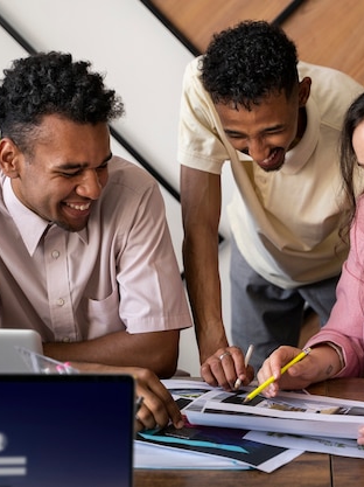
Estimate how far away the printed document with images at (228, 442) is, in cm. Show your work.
Endpoints: (134, 447), (302, 451)
Actual size ≈ 24.8 cm
Size in pixels = √((302 - 134)² + (451 - 447)²) = 168 px
Focal length ≈ 930 px
Depth = focal length × actual size / size in pixels = 930 × 24.8 / 168 = 137.3 cm
